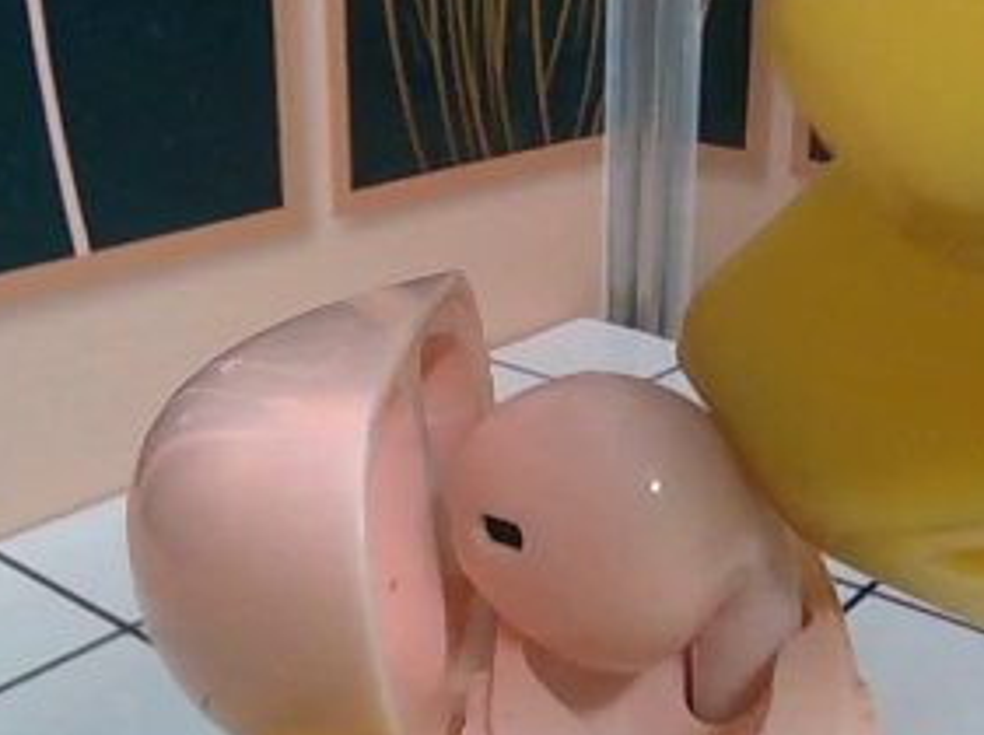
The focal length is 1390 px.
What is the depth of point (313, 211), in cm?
67.4
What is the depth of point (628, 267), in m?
0.88
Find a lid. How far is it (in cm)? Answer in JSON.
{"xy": [309, 614], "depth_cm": 7.0}
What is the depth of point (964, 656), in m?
0.51
